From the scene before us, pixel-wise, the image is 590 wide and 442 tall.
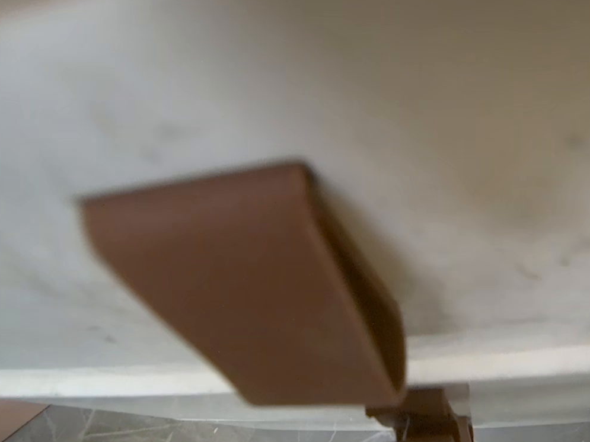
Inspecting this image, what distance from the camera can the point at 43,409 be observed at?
30.8 cm

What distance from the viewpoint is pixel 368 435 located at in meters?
0.21

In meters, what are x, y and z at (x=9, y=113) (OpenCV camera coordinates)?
(-0.027, -0.009, 0.047)

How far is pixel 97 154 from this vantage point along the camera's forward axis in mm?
48

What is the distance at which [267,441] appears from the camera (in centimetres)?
23.8

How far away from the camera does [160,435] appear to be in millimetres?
268

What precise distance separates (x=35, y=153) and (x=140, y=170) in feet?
0.03

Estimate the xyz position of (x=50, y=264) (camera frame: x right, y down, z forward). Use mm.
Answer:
(-31, 6, 62)

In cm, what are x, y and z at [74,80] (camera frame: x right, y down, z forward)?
(-2.0, -1.2, 4.4)

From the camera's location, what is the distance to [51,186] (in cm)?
5.2

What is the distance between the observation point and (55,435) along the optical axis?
0.30 metres

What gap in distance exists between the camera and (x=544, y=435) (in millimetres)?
177

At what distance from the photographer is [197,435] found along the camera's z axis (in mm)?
257
